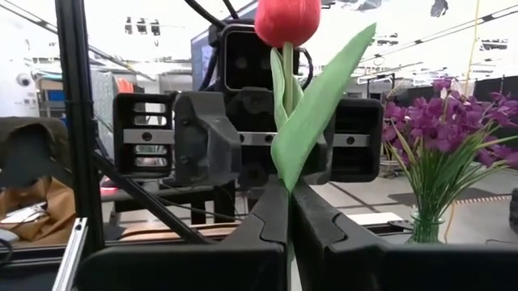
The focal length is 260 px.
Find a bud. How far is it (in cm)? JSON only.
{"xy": [288, 19], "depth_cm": 11.5}
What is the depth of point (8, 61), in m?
3.176
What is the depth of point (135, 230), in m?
0.646
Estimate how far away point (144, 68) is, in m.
4.248
